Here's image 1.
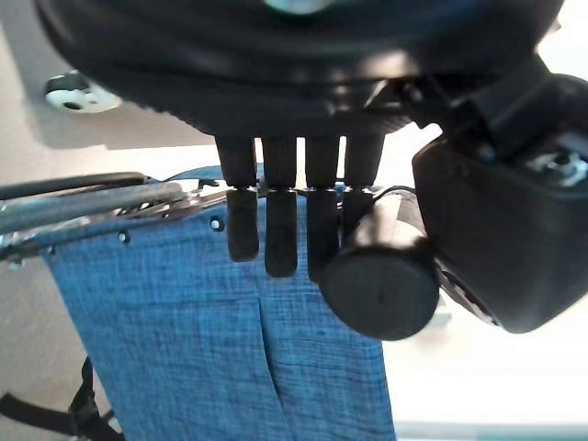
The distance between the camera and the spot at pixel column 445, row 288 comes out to 9 cm.
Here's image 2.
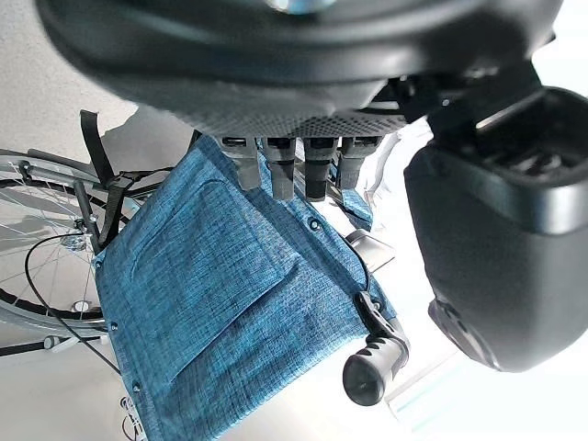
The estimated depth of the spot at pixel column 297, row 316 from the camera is 34 cm.
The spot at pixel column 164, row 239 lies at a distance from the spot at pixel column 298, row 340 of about 28 cm.
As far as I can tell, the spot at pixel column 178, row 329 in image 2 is 40 cm from the camera.
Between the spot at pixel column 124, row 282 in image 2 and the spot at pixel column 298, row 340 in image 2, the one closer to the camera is the spot at pixel column 298, row 340 in image 2.
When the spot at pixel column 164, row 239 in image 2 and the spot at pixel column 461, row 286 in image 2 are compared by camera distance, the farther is the spot at pixel column 164, row 239 in image 2.
